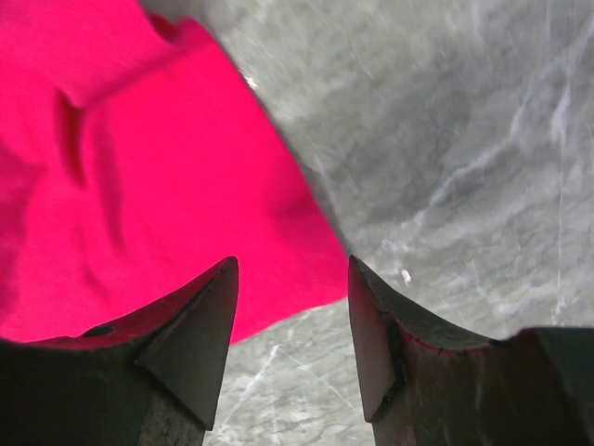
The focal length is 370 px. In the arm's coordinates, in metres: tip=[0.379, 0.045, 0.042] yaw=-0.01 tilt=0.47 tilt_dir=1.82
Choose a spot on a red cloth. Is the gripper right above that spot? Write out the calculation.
Red cloth: pixel (147, 169)
Where the gripper would land: (301, 236)
Error right in the image ~ -0.071 m
Error up in the image ~ 0.031 m
Image right, in the arm's axes = (cos(yaw), sin(yaw)) = (cos(-0.01), sin(-0.01)) = (1.000, -0.010)
Image up, in the arm's axes = (-sin(yaw), cos(yaw)) = (0.010, 1.000)
Move = error right * image right + error up * image up = -0.071 * (1.000, -0.010) + 0.031 * (0.010, 1.000) = (-0.071, 0.032) m
New position = tip + move = (0.379, 0.045) + (-0.071, 0.032) = (0.308, 0.077) m
Distance to move = sqrt((-0.071)**2 + 0.032**2) = 0.078 m
Lined up (within 0.02 m)? 0.078 >= 0.02, so no
